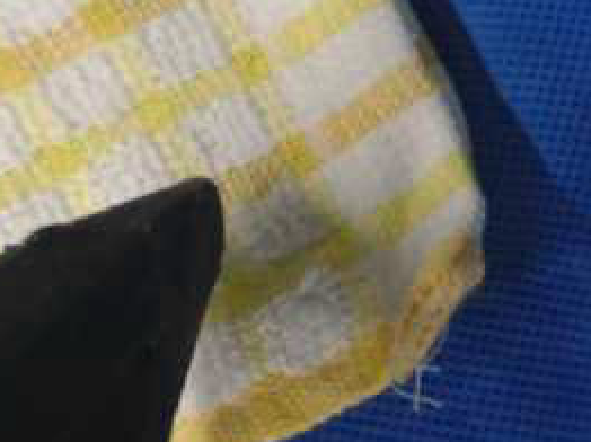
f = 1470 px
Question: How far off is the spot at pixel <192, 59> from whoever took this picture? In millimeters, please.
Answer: around 191 mm

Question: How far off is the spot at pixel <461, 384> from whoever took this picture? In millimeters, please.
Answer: around 182 mm

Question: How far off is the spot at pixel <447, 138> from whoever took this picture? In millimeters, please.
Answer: around 184 mm

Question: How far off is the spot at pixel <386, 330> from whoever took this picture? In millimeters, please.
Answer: around 180 mm

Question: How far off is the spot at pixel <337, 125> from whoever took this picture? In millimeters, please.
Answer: around 185 mm

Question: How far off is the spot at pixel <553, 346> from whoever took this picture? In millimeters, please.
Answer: around 181 mm

